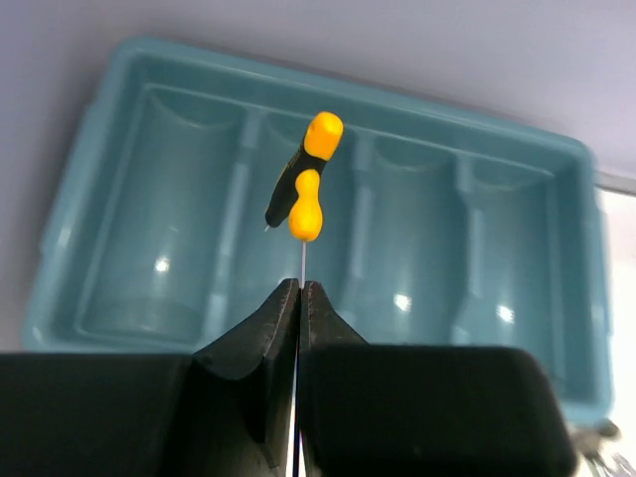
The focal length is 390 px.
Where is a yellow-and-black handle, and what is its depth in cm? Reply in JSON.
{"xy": [291, 184], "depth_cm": 16.7}
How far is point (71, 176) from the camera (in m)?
0.318
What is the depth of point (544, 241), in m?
0.445
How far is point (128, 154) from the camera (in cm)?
37.5
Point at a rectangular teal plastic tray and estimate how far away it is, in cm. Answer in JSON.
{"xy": [571, 149], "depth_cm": 42.6}
